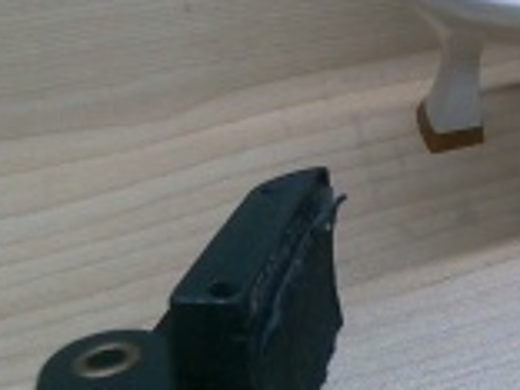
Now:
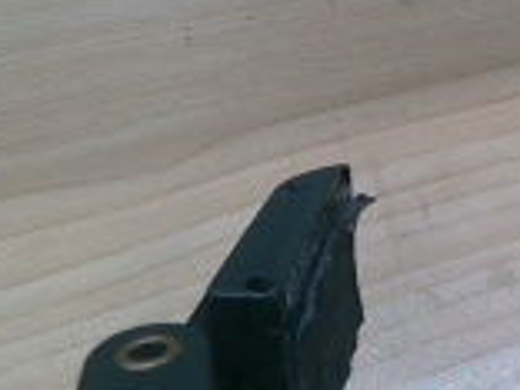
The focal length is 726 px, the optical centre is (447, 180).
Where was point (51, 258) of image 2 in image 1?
[63, 190]
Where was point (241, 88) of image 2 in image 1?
[237, 50]
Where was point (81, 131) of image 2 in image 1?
[89, 83]
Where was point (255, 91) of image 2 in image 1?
[249, 54]
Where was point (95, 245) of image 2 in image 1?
[103, 180]
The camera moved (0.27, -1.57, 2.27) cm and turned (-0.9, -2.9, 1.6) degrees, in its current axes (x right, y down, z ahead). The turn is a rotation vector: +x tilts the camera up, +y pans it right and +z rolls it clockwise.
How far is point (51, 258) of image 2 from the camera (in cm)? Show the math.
Same point in image 1: (63, 190)
Lens distortion: small
Without the rotation = (63, 190) rotated by (0.9, 2.9, -1.6) degrees = (109, 188)
Shift in y = 188 − 258 = -70 px
Pixels from centre = 188 − 180 = 8 px
Depth = (focal length × move down − pixels from centre × move ahead) / shift = (726 × (-1.57) − 8 × 2.27) / (-70) = (-1139.82 − 18.16) / (-70) = -1157.98 / (-70) = 16.5 cm
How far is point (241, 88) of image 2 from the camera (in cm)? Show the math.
Same point in image 1: (237, 50)
Lens distortion: small
Without the rotation = (237, 50) rotated by (0.9, 2.9, -1.6) degrees = (272, 45)
Shift in y = 45 − 88 = -43 px
Pixels from centre = 45 − 180 = -135 px
Depth = (focal length × move down − pixels from centre × move ahead) / shift = (726 × (-1.57) − (-135) × 2.27) / (-43) = (-1139.82 − (-306.45)) / (-43) = -833.37 / (-43) = 19.4 cm
